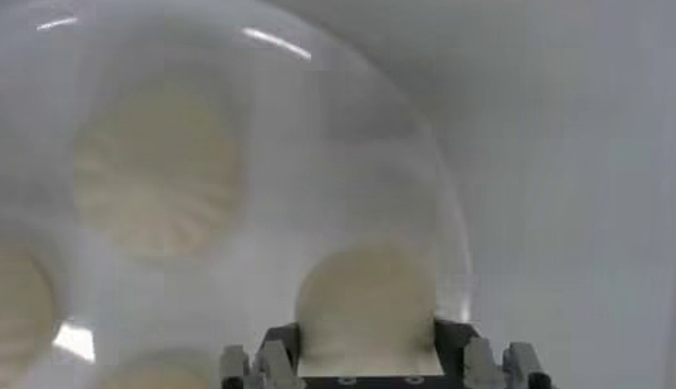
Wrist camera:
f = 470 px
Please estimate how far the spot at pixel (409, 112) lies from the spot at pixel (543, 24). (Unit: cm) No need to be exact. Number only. 11
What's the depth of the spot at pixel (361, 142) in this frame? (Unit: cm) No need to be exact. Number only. 25
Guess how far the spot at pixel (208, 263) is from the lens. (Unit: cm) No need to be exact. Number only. 26
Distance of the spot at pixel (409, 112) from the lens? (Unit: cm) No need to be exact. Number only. 26
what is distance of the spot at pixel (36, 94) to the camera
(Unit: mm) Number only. 216
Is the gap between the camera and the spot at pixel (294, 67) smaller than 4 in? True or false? False.
